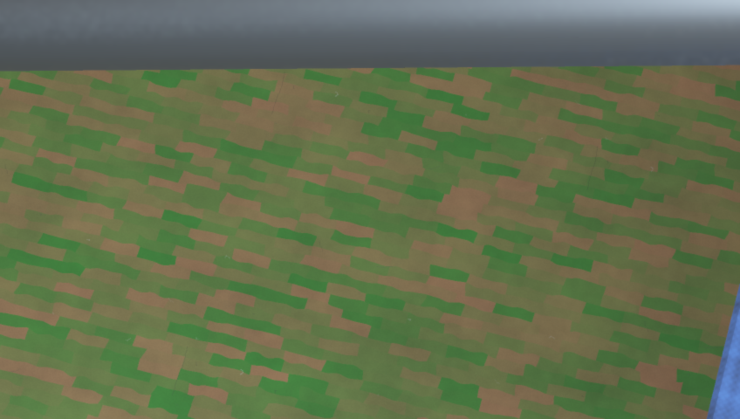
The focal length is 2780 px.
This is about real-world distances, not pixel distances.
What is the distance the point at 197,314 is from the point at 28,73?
24.6 centimetres

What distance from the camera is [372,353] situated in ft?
6.504

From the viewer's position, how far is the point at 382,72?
210.2 centimetres

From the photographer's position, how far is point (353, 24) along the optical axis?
25.03 inches

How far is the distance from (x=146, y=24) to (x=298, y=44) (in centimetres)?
3.9

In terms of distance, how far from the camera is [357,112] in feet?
6.839

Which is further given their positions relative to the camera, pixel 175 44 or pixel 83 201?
pixel 83 201

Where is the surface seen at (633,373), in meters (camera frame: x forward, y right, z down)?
(1.974, 0.188, 0.116)

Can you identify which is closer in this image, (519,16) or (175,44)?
(519,16)

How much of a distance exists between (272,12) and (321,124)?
143.6cm

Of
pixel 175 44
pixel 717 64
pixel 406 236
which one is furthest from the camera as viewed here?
pixel 406 236

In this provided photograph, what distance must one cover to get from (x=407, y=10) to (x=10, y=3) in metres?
0.105

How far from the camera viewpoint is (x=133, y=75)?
6.894 feet

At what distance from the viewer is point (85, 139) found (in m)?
2.073

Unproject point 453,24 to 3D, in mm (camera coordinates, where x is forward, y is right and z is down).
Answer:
(626, 19, -42)

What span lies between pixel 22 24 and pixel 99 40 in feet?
0.067

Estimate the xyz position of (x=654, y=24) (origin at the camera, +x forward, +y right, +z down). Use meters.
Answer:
(0.607, 0.062, -0.040)

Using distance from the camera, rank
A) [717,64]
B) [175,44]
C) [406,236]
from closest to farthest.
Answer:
[717,64] < [175,44] < [406,236]

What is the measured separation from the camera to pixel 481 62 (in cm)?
63.6

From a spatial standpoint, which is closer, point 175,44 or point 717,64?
point 717,64

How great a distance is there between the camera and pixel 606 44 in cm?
61.5

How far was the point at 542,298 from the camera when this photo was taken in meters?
2.004

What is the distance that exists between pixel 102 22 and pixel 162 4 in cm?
1.8
